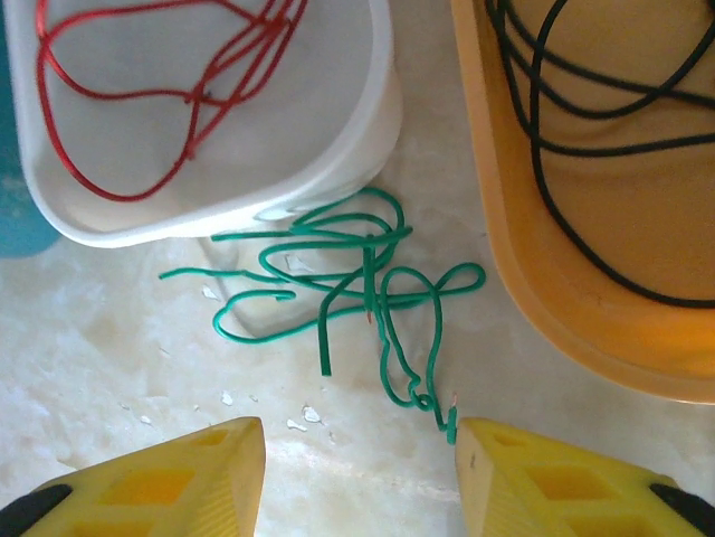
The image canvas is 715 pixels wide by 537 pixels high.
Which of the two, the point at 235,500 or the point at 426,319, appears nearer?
the point at 235,500

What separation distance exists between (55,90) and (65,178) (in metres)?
0.043

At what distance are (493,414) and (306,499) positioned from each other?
0.097 meters

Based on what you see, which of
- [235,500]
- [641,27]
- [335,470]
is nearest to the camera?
[235,500]

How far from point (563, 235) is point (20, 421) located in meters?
0.326

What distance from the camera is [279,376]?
0.700ft

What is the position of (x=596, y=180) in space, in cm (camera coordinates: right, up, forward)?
(9.2, 3.6, 16.8)

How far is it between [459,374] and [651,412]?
0.071 metres

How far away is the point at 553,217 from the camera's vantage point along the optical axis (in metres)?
0.171

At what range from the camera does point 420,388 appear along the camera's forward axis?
190 millimetres

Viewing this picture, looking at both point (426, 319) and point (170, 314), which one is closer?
point (426, 319)

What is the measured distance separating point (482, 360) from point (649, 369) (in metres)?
0.078

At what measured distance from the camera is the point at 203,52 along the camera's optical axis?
9.04 inches

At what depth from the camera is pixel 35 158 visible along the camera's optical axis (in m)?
0.182

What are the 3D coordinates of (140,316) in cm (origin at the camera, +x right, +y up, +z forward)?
(-12.1, -2.4, 24.3)

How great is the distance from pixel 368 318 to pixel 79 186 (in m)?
0.139

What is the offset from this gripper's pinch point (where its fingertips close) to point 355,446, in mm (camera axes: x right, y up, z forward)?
(-2, -43, 106)

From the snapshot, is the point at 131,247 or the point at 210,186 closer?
the point at 210,186

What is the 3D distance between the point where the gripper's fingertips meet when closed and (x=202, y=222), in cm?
9.8

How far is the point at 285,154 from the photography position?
8.39 inches

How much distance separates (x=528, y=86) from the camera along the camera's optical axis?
0.174m

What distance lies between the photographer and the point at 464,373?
18.5 cm

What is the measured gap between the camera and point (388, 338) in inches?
7.70

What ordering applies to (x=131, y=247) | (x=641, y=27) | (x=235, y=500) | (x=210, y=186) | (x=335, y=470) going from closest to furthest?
(x=235, y=500)
(x=641, y=27)
(x=335, y=470)
(x=210, y=186)
(x=131, y=247)

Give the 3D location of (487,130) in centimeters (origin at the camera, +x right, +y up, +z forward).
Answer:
(3.6, 3.9, 12.0)

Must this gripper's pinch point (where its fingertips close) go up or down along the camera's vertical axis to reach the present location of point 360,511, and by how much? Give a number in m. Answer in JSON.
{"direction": "down", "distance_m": 0.072}

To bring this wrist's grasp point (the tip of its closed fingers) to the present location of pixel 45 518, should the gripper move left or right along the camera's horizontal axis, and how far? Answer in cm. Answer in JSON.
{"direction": "left", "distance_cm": 4.1}
